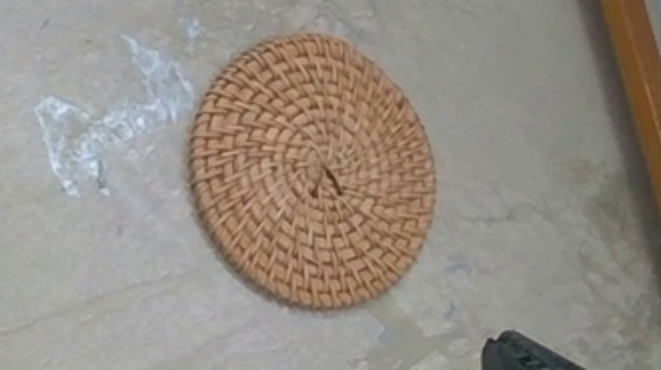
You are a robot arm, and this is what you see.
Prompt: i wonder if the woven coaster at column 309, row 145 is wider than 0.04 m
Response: Yes

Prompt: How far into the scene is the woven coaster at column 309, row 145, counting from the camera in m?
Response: 0.312

